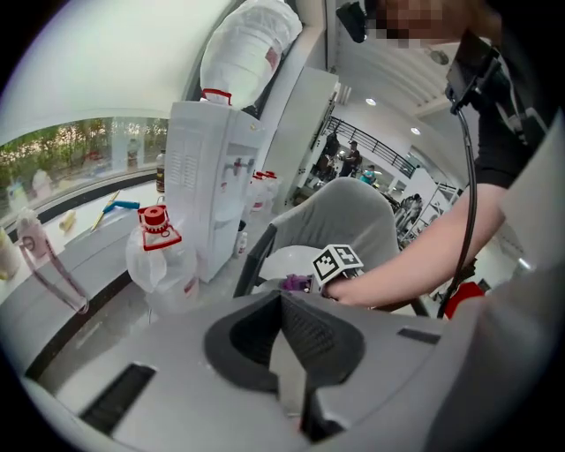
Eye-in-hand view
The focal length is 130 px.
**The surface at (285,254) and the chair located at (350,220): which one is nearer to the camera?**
chair located at (350,220)

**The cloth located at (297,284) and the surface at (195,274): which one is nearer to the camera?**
cloth located at (297,284)

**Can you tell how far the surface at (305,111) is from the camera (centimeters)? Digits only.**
114.9

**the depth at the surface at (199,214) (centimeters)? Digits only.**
46.1

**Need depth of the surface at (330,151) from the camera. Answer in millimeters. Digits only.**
2668

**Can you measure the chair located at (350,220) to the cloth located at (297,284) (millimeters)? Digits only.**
279

